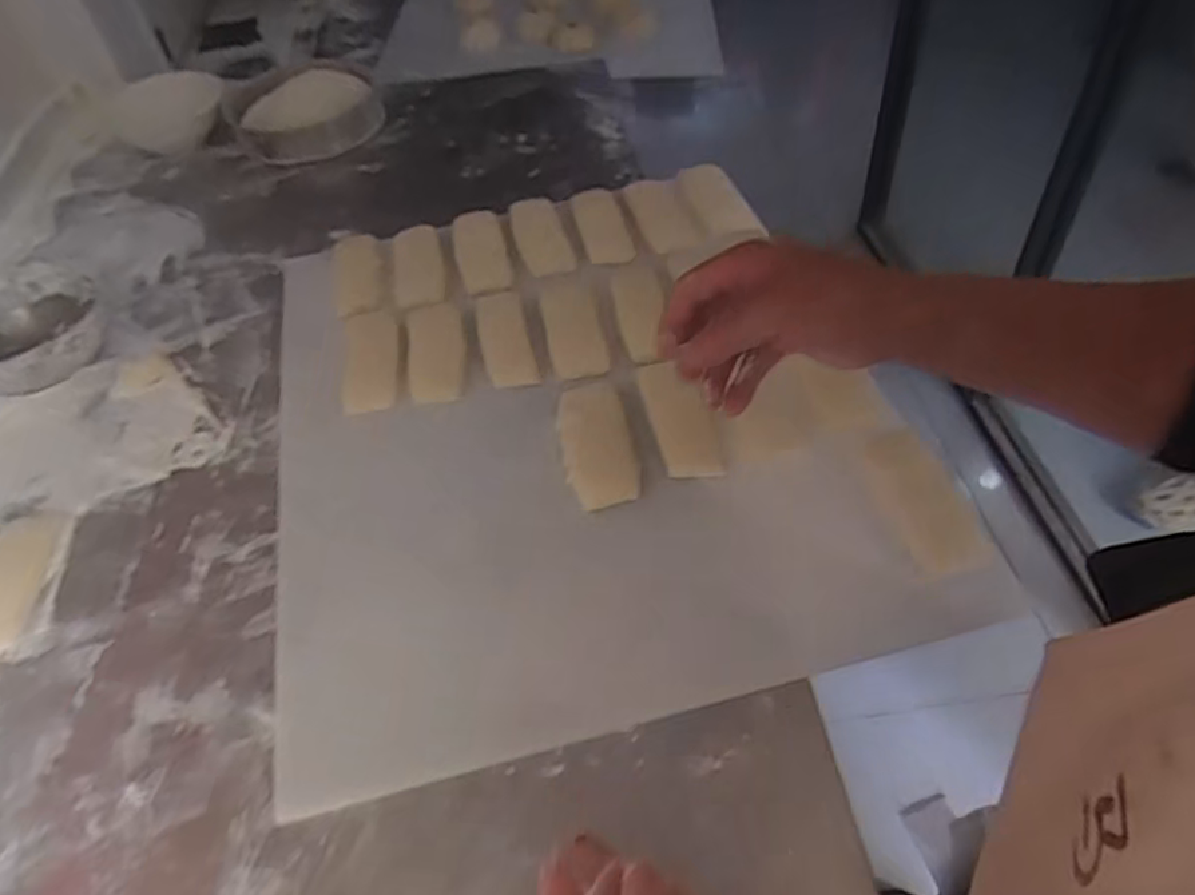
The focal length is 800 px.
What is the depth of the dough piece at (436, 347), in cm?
74.5
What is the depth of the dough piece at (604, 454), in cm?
65.3
